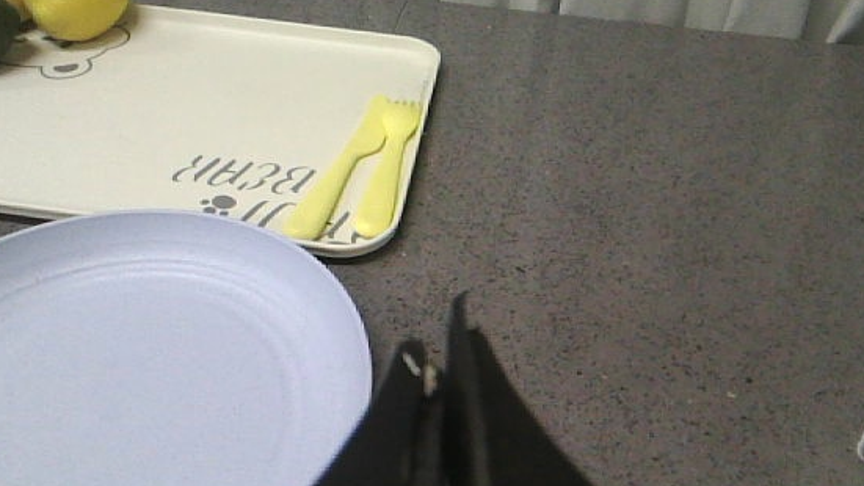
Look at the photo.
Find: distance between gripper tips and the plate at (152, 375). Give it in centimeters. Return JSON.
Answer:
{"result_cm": 28.0}
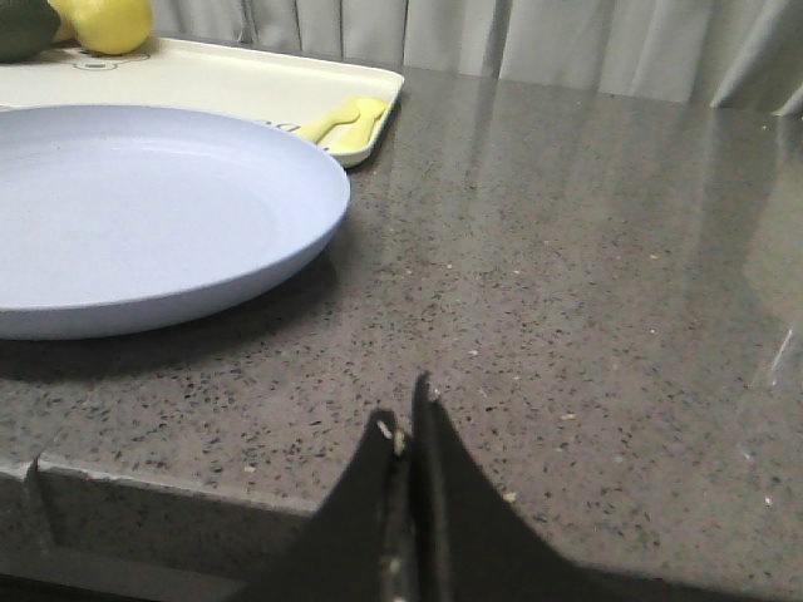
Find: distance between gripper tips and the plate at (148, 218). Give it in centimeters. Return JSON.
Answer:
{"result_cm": 24.8}
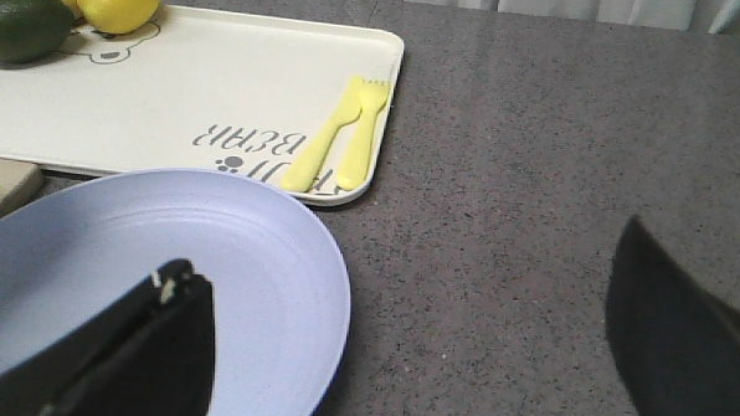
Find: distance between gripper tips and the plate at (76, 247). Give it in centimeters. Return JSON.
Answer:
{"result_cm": 33.7}
